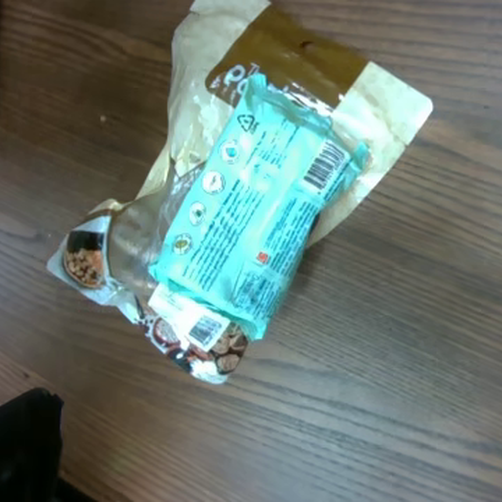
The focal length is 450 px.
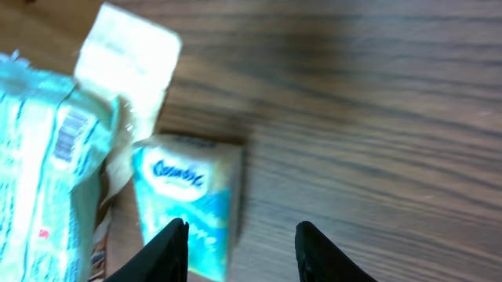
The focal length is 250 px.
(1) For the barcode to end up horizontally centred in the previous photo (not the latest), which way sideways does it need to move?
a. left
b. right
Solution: a.
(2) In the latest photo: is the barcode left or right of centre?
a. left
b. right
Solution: a.
